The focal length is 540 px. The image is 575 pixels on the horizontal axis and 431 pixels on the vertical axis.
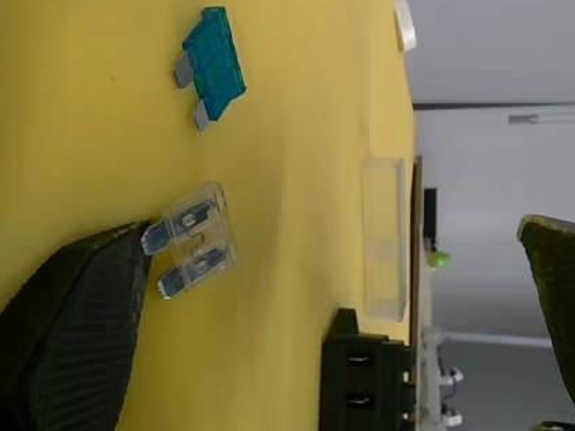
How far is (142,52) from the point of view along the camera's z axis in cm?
9.1

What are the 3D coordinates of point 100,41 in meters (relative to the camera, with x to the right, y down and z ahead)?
(-0.028, -0.026, 0.080)

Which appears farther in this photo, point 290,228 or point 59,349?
point 290,228

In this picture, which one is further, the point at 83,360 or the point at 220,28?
the point at 220,28

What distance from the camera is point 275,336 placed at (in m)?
0.15

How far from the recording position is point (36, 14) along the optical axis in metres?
0.07

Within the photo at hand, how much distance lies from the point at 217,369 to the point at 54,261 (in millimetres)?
54

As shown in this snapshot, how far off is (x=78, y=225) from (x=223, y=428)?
0.06 metres

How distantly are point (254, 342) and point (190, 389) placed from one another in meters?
0.03

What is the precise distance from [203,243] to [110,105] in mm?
31

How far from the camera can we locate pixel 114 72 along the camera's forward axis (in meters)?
0.08

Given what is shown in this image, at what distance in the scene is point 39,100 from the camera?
0.226 ft

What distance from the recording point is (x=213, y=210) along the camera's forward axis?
10.3cm

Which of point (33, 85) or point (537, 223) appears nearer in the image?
point (33, 85)

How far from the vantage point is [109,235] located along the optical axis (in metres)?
0.08

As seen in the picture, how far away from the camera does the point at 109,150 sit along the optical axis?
0.08 meters

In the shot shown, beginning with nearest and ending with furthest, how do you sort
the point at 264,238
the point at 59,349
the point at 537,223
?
the point at 59,349, the point at 537,223, the point at 264,238

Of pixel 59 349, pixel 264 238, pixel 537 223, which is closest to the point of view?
pixel 59 349

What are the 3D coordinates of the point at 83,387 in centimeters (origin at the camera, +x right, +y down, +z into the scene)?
(-2.6, 2.2, 6.9)

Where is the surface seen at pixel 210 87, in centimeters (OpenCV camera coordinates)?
(-1.6, -2.6, 10.7)

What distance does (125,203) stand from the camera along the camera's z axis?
0.09 metres

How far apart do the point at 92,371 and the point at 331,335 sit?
15.1cm

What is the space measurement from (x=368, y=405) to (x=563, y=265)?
136 mm
